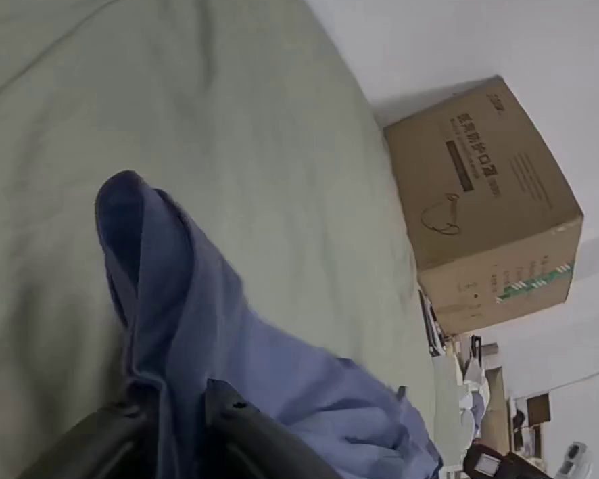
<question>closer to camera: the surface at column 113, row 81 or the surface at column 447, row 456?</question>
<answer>The surface at column 113, row 81.</answer>
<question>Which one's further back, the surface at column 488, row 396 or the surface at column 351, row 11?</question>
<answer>The surface at column 488, row 396.</answer>
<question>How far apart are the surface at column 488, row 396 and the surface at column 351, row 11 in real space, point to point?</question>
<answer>Roughly 135.7 cm.</answer>
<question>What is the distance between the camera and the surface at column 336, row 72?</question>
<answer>Roughly 88.9 cm.</answer>
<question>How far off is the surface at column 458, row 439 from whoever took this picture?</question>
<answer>Roughly 79.7 cm.</answer>
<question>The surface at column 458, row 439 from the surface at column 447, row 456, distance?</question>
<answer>Roughly 4.5 cm.</answer>
